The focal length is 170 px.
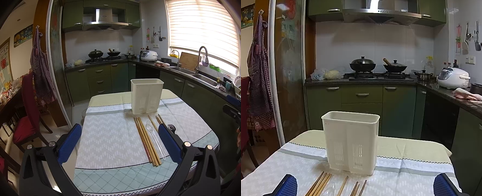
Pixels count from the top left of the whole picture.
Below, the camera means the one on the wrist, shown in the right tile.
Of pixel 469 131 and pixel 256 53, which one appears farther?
pixel 256 53

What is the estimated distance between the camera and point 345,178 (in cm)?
40.1

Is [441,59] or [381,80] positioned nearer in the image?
[381,80]

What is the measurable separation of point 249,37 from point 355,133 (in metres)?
2.806

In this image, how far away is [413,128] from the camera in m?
1.968

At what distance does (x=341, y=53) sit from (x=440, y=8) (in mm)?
1502

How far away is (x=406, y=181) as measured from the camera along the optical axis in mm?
384

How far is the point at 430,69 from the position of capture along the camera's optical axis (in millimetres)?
2316

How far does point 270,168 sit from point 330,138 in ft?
0.764

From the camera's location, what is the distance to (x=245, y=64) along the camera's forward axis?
89.71 inches

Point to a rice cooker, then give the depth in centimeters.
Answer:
[454, 77], 141.5 centimeters

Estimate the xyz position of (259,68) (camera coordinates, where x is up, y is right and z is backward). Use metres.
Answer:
(0.279, -0.830, -1.192)

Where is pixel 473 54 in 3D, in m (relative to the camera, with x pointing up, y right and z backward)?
(0.544, 1.211, -1.508)

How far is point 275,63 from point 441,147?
122.8 cm

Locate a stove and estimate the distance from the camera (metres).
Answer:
[378, 76], 2.021 metres

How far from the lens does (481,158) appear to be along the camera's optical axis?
28.40 inches

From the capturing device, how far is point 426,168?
0.438 m

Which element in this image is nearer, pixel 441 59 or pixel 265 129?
pixel 265 129

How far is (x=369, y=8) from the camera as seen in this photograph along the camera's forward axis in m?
1.910
